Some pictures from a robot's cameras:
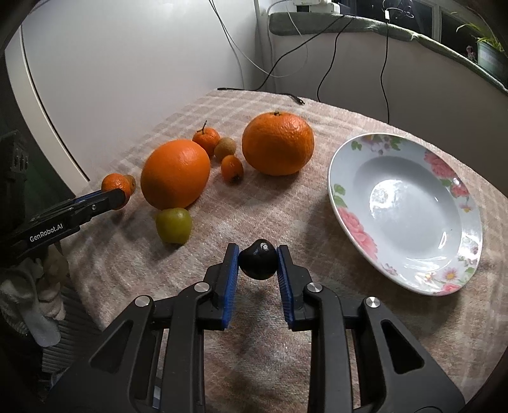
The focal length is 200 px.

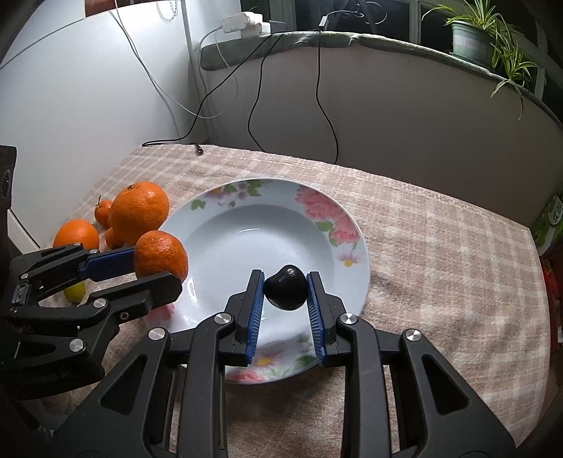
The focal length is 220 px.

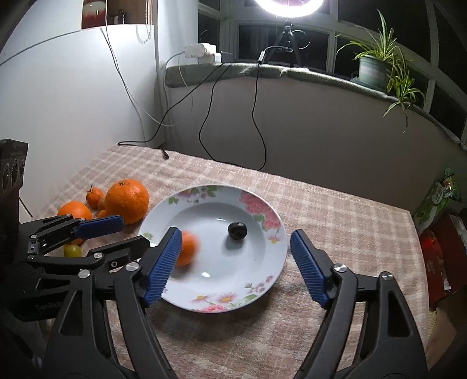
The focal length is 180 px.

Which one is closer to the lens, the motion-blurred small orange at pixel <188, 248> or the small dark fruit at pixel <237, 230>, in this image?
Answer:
the motion-blurred small orange
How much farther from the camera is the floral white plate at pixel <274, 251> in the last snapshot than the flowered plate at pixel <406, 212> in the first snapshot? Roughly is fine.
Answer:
4 centimeters
